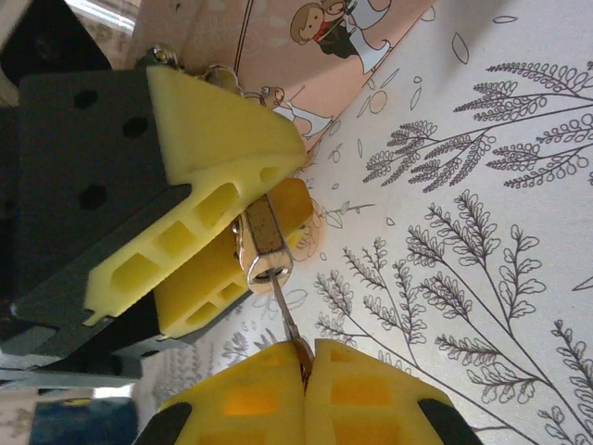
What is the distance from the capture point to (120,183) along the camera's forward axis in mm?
71

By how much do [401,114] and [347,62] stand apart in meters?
0.03

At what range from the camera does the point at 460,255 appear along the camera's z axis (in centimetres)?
10.2

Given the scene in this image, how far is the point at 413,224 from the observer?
0.383ft

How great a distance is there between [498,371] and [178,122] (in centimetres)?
9.5

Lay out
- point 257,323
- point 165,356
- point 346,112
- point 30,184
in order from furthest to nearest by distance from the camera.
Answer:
point 165,356, point 257,323, point 346,112, point 30,184

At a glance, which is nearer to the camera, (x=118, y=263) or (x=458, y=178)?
(x=118, y=263)

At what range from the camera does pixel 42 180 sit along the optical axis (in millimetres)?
73

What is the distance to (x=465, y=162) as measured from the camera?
10.5 centimetres

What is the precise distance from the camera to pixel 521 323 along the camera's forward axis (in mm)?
86

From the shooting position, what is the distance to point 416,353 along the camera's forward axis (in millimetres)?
108

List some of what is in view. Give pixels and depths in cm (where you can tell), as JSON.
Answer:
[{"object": "white cloth", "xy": [482, 184], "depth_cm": 10.0}, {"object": "padlock", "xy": [263, 234], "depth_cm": 9.3}, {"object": "key", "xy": [287, 318]}, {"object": "pink box", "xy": [315, 42]}, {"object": "fine chain", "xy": [218, 74]}]

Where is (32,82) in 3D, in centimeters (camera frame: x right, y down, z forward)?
(-6.4, -3.4, 8.6)

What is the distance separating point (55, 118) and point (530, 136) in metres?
0.11

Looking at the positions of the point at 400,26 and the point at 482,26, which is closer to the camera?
the point at 482,26

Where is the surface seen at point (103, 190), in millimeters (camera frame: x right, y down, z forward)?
(-39, -6, 72)

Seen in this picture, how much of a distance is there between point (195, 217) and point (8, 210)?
40 mm

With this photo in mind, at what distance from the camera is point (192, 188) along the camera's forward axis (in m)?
0.07
